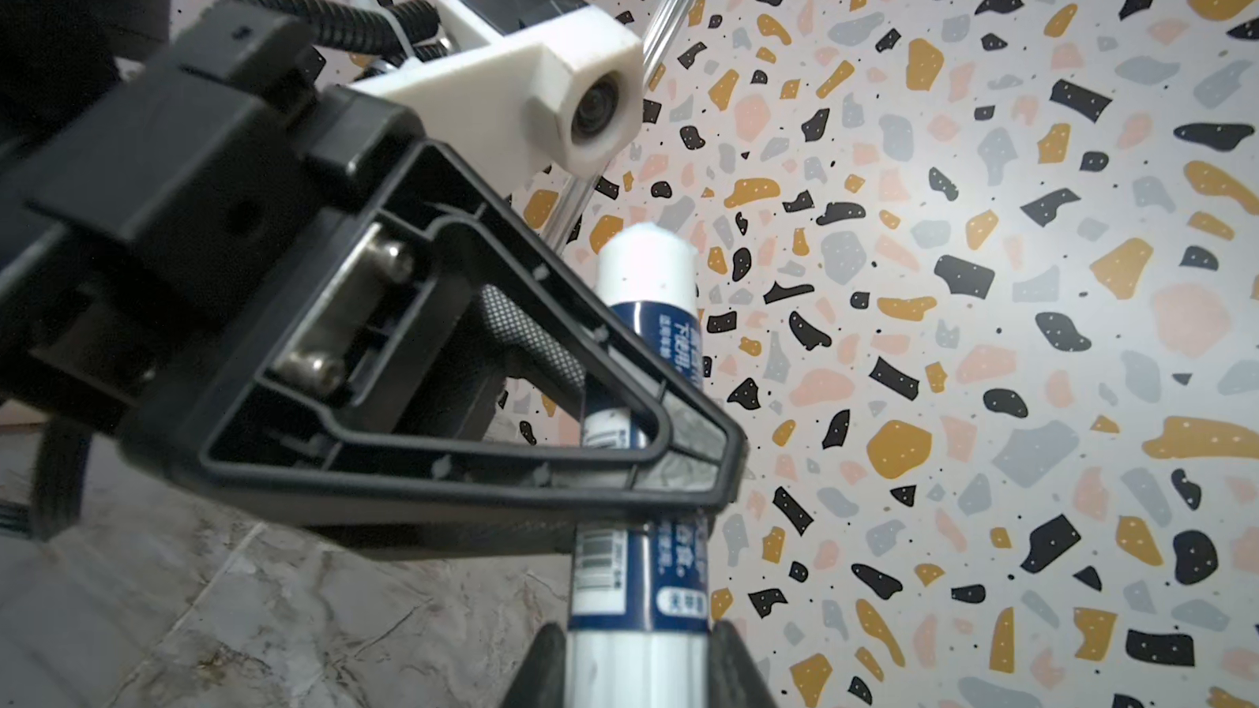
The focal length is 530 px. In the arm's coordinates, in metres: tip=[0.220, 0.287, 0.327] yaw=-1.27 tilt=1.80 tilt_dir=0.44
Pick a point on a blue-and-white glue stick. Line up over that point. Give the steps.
Blue-and-white glue stick: pixel (635, 674)
Spot straight below the gripper: (630, 649)
Gap right in the image ≈ -0.003 m
Gap up in the image ≈ -0.012 m
Image right, in the arm's axes = (cos(yaw), sin(yaw)) = (cos(-1.27), sin(-1.27)) = (0.296, -0.955)
Image up, in the arm's axes = (-sin(yaw), cos(yaw)) = (0.955, 0.296)
Move = gap right × image right + gap up × image up = -0.003 × (0.296, -0.955) + (-0.012) × (0.955, 0.296) = (-0.012, -0.001) m
Target = tip + move = (0.220, 0.287) + (-0.012, -0.001) = (0.208, 0.286) m
Length of the move = √((-0.012)² + (-0.001)²) = 0.012 m
Lined up to begin with (within 0.02 m)? 0.012 < 0.02, so yes
